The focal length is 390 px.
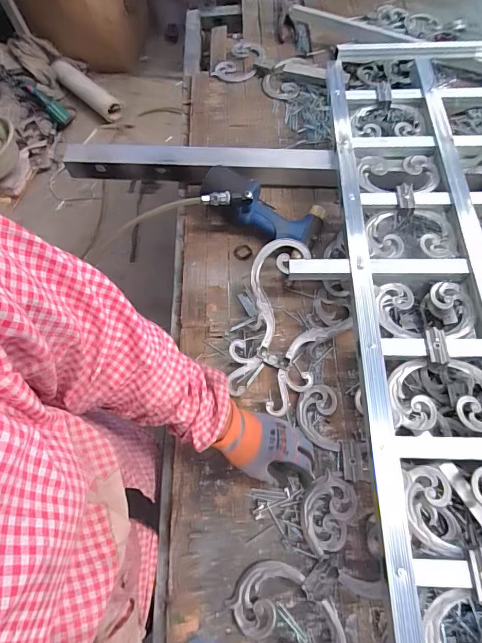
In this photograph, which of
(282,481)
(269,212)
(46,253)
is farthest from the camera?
(269,212)

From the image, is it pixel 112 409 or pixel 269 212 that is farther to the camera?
pixel 269 212

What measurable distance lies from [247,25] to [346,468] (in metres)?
1.151

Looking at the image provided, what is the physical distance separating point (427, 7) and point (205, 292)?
100.1 cm

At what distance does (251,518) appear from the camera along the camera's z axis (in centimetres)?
58.8

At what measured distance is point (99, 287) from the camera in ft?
1.170

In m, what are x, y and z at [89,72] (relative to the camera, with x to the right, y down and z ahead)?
(-0.818, -1.355, 2.051)

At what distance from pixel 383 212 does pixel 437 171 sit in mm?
137

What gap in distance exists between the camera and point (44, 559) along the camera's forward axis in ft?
0.771

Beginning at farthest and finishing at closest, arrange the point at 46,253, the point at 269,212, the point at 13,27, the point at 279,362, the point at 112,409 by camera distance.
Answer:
the point at 13,27, the point at 269,212, the point at 279,362, the point at 112,409, the point at 46,253

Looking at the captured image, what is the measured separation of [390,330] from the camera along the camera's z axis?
1.952 feet

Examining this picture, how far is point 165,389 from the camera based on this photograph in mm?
433

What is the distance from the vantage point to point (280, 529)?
58.0cm

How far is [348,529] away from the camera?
57.4 centimetres

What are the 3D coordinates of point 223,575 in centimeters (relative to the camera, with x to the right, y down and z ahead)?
(-2.2, 34.4, 56.3)

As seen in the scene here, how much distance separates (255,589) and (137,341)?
39.5 centimetres

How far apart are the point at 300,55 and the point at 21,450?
1.099m

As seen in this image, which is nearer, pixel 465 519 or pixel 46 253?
pixel 46 253

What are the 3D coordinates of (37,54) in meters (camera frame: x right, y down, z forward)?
(-1.009, -1.325, 1.873)

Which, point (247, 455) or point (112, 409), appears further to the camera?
point (247, 455)

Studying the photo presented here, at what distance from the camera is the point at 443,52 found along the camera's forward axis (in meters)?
0.834

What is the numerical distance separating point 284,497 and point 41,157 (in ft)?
6.248

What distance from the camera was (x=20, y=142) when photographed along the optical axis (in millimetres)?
1796
